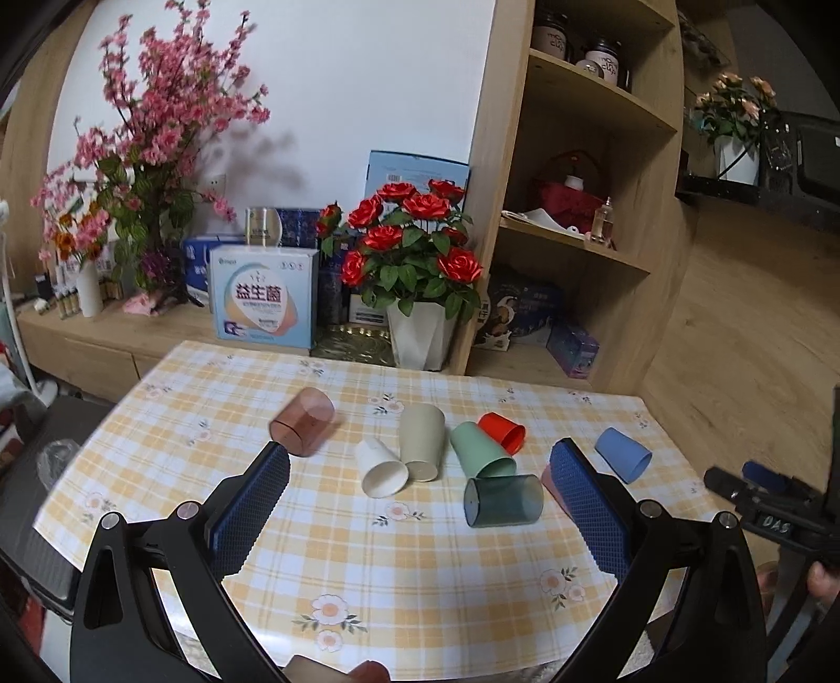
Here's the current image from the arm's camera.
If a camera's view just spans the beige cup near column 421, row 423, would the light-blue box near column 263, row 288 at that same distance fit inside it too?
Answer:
No.
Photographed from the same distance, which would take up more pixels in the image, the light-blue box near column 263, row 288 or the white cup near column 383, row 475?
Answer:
The light-blue box.
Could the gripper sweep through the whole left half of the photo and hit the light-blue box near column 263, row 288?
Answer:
Yes.
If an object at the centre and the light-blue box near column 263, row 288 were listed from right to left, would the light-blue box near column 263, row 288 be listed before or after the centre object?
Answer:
After.
